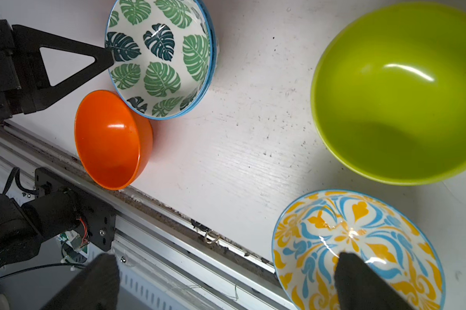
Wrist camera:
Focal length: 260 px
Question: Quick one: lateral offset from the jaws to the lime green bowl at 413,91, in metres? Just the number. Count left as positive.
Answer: -0.144

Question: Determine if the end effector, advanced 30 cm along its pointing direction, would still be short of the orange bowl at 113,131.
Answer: no

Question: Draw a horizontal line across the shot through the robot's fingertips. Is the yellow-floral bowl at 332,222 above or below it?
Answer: above

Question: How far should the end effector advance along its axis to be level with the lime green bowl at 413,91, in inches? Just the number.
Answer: 5.1

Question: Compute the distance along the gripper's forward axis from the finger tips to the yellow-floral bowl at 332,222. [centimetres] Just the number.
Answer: 12.0

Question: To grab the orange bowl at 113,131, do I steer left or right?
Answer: left

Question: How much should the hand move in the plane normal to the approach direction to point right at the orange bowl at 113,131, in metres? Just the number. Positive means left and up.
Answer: 0.149, -0.077

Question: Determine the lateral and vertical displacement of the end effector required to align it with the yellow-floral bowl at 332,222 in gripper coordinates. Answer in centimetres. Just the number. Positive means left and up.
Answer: -10.0, -10.6

